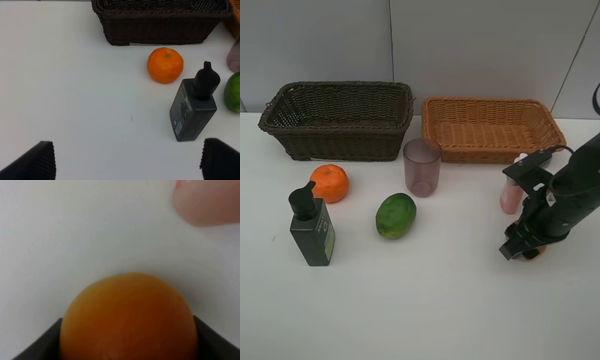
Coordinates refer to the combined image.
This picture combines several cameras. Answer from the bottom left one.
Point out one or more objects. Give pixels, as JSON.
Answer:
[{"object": "peach", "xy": [127, 319]}]

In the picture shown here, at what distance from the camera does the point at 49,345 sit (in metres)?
0.10

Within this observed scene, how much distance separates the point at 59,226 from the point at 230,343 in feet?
0.34

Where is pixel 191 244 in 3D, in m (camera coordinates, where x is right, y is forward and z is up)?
(0.041, 0.131, 0.016)

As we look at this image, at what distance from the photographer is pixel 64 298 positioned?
0.13m

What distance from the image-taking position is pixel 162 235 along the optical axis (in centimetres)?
12.9

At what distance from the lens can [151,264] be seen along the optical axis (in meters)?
0.13

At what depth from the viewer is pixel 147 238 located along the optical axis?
129 mm

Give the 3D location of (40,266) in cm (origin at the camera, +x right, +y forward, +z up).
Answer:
(-4.4, 12.6, 0.3)

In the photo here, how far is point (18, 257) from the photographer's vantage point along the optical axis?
125 millimetres

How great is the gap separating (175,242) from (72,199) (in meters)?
0.06

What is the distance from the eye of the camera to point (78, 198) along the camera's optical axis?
0.12 meters

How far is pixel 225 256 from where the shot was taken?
135mm

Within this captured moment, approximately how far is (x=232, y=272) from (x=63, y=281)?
100 mm
